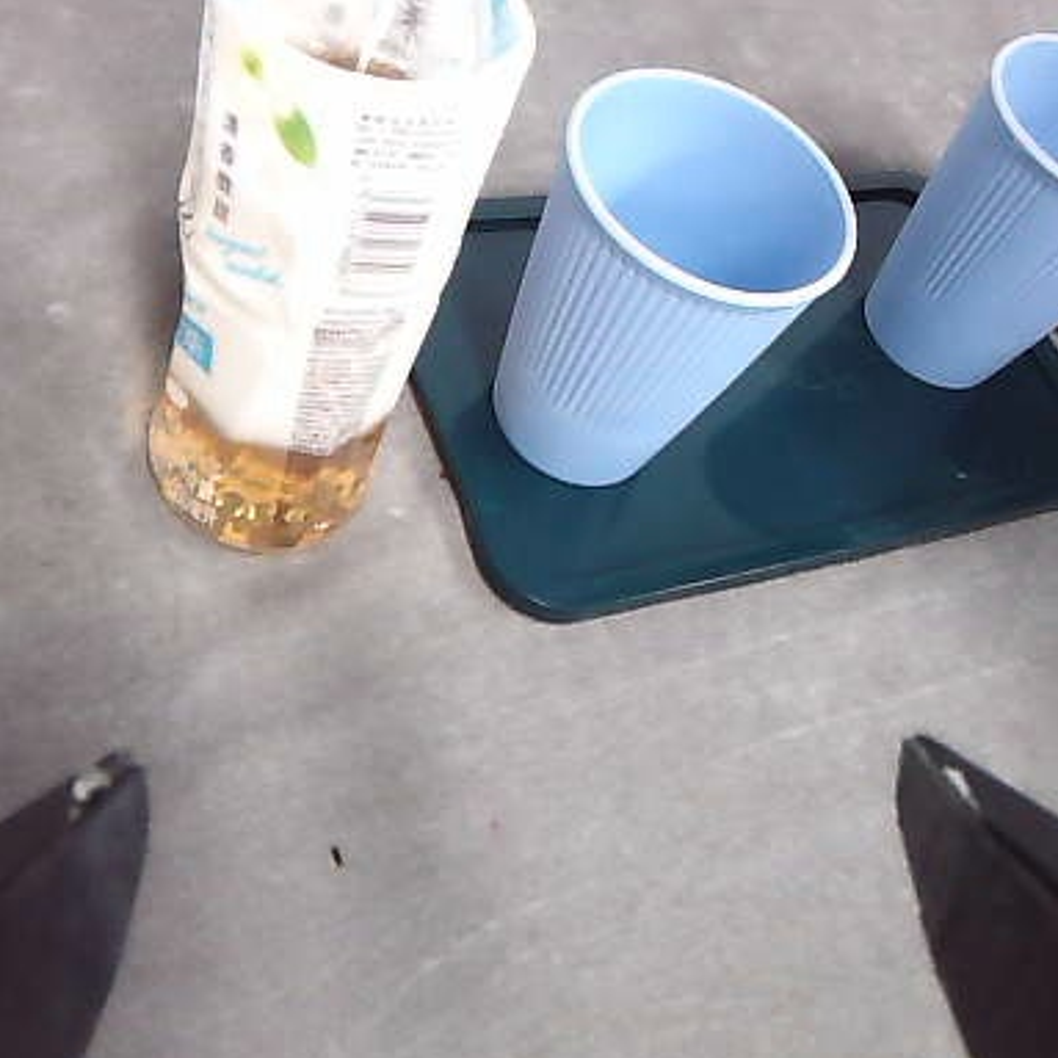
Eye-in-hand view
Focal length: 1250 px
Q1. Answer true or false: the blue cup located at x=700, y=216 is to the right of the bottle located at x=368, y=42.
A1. true

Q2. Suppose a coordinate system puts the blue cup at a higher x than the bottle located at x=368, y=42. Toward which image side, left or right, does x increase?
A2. right

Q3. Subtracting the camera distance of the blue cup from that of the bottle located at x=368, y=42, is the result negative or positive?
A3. negative

